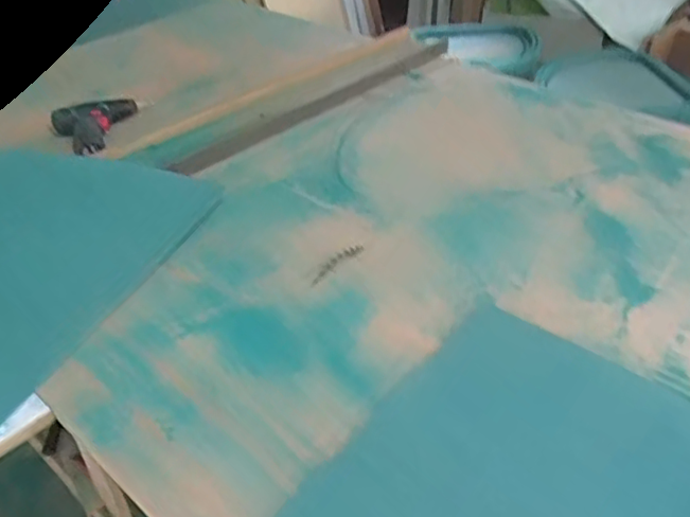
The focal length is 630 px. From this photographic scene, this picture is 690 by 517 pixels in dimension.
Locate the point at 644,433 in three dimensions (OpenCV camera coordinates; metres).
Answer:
(0.327, 0.191, 0.686)

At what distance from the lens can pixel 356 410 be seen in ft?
2.342

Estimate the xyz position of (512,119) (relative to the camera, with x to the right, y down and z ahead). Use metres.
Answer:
(0.343, -0.285, 1.286)

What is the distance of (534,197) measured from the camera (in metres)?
1.063

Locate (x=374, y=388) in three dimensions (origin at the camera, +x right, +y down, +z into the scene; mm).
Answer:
(34, 151, 730)

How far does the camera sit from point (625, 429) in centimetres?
69.0

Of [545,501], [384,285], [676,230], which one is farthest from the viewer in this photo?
[676,230]

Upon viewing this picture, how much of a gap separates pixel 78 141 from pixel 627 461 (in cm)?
104.1

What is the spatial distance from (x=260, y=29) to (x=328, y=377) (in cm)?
134.7

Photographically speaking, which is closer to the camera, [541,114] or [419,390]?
[419,390]

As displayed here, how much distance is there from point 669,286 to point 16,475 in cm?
146.1

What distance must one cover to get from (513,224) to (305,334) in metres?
0.392

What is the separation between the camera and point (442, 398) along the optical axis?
2.372 ft

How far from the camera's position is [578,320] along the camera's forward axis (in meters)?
0.833

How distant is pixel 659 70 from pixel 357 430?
2.263 metres

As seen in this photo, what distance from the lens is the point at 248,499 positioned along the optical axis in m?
0.635

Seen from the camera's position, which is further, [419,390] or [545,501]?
[419,390]

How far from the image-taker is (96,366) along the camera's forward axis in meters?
0.786

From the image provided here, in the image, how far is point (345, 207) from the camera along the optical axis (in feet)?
3.453

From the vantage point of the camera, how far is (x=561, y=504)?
0.619 meters

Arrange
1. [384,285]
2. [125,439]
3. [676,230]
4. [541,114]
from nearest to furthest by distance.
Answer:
[125,439]
[384,285]
[676,230]
[541,114]

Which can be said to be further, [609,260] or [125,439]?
[609,260]

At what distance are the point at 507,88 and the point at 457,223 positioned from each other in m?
0.550
